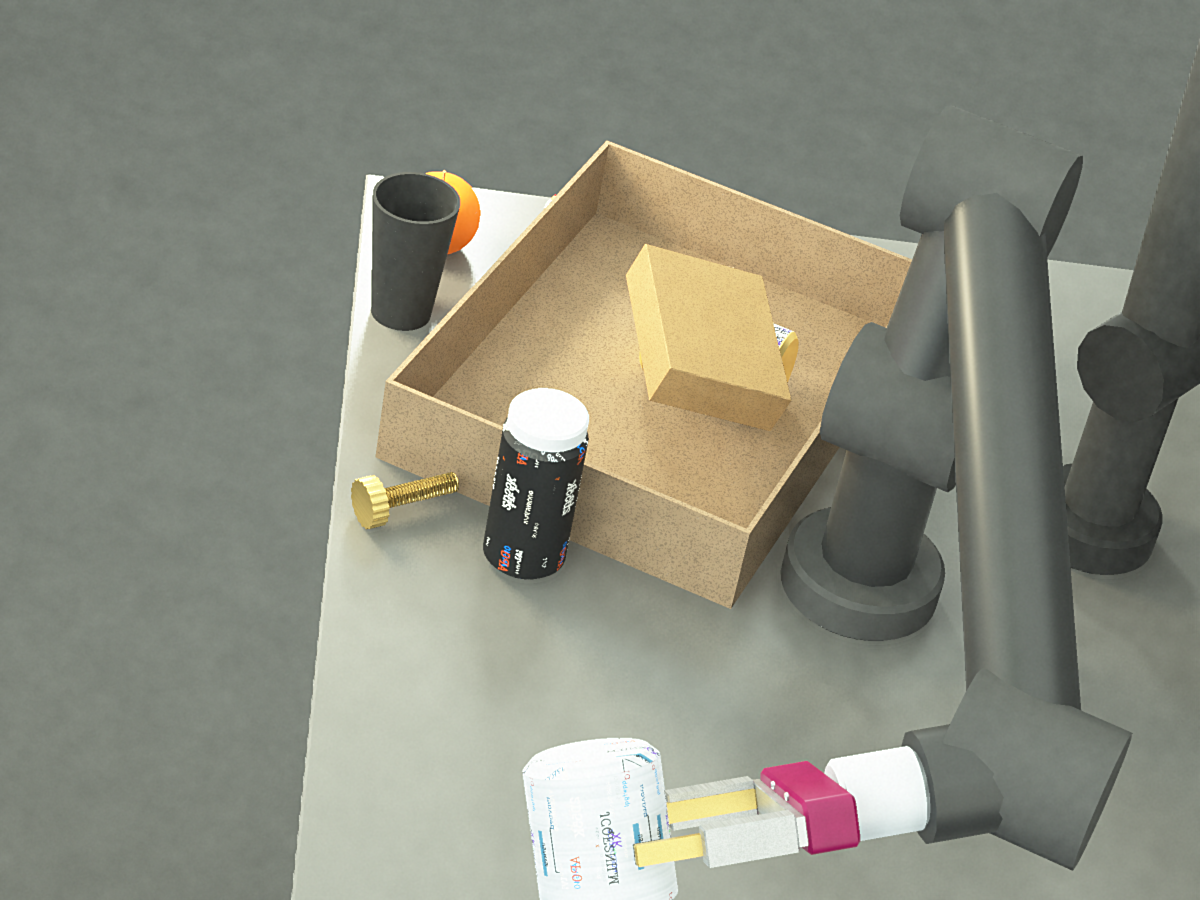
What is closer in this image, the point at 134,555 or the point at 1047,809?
the point at 1047,809

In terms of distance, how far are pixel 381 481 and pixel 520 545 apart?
0.481 feet

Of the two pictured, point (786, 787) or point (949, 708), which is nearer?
point (786, 787)

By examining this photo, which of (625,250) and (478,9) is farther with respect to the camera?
(478,9)

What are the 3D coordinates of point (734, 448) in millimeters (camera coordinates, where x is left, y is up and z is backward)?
(-106, 1, -2312)

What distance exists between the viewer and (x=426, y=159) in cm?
376.1

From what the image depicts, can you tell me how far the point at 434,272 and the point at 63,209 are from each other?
4.396ft

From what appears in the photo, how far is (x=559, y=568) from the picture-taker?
2.165 m

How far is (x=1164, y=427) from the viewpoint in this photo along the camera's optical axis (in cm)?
220.6

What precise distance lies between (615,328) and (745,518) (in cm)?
24.2

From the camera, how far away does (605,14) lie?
13.462 ft

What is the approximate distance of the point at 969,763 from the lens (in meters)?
1.762

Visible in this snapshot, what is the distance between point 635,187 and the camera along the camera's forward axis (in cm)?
249.9

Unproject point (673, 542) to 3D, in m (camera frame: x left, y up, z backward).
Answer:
(-0.054, -0.068, -2.159)

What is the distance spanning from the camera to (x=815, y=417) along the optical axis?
92.85 inches

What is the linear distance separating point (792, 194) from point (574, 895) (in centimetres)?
220.6

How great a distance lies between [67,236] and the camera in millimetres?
3520
